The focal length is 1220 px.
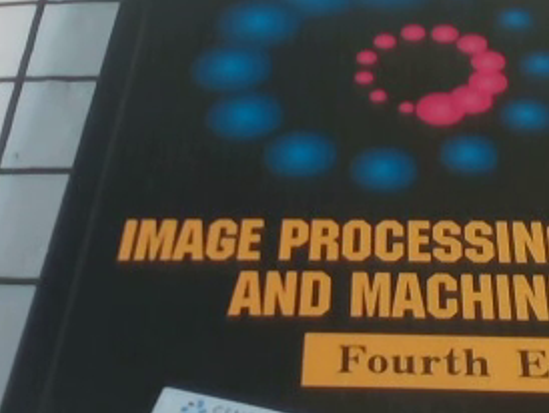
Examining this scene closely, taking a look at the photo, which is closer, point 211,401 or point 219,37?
point 211,401

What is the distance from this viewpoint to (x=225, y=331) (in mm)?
248

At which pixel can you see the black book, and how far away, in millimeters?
[425,167], 279 millimeters

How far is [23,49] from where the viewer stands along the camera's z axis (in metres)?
0.385

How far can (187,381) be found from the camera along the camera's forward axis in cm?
24.1

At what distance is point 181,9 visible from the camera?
335mm

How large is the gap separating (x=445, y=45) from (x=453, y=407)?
0.378ft

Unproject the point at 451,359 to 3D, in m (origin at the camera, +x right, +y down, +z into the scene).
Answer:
(0.034, 0.030, 0.237)

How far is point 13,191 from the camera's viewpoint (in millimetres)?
338

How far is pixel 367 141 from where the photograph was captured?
28.7 cm

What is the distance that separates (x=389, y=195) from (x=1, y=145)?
0.433ft

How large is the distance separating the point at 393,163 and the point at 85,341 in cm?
8.2

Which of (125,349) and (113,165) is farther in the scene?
(113,165)

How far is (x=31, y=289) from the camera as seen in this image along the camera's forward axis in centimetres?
31.1

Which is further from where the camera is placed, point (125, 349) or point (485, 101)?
point (485, 101)

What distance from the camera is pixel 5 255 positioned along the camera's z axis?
1.051ft

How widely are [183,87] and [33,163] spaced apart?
6.1cm

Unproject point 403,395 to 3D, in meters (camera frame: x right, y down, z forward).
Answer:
(0.024, 0.036, 0.232)
